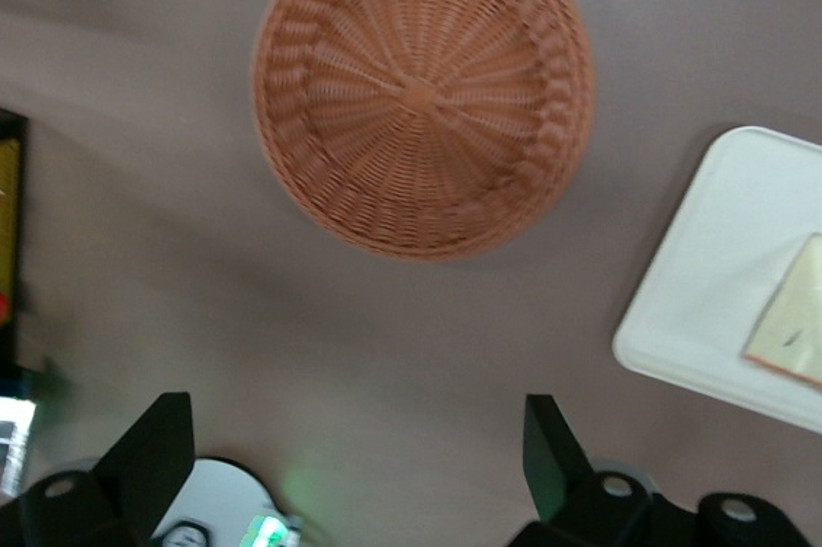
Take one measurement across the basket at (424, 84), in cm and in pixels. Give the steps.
Actual size: about 28.7 cm
Edges: (254, 86), (591, 86)
Size in pixels = 591 - 254 = 337 px
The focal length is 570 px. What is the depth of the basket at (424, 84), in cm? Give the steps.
Depth = focal length * actual size / size in pixels = 570 * 28.7 / 337 = 48.5 cm
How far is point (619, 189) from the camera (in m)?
0.53
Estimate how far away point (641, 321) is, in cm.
57.1
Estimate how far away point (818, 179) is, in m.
0.50
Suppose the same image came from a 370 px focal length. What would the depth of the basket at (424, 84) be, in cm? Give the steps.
Depth = focal length * actual size / size in pixels = 370 * 28.7 / 337 = 31.5 cm
